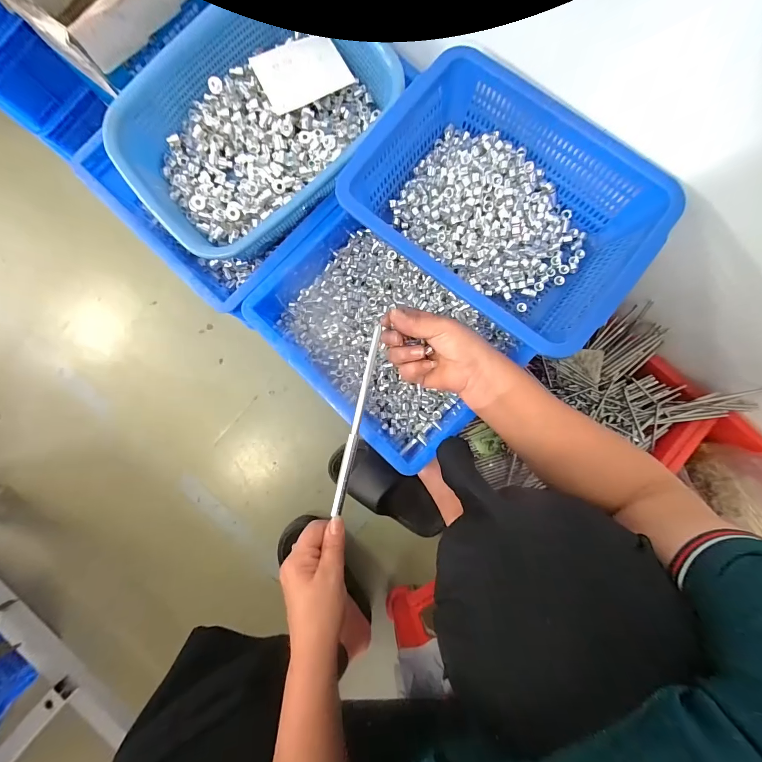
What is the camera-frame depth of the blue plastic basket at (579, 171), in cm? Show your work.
Edges: (390, 109), (626, 297)
True size across the view: about 35.1 cm
Apparent size = sqrt((626 - 390)^2 + (297 - 109)^2) = 302 px
Focal length: about 350 px
Distance = focal length * true size / apparent size = 350 * 35.1 / 302 = 40.7 cm
